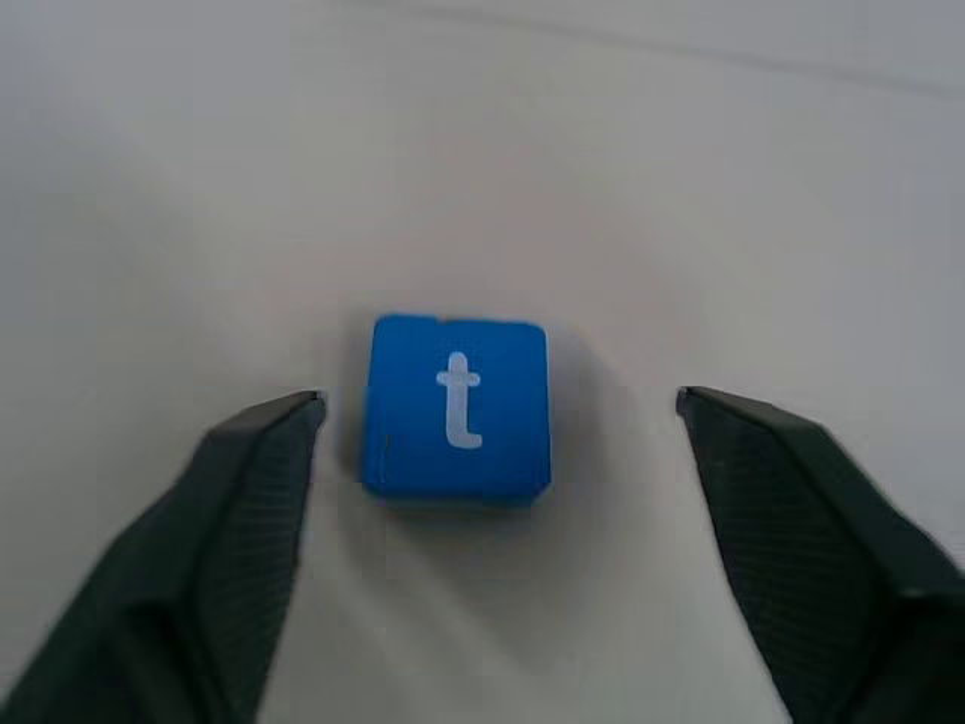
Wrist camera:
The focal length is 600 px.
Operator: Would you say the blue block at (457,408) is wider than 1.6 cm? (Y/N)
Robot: Y.
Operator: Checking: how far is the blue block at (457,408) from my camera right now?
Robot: 104 mm.
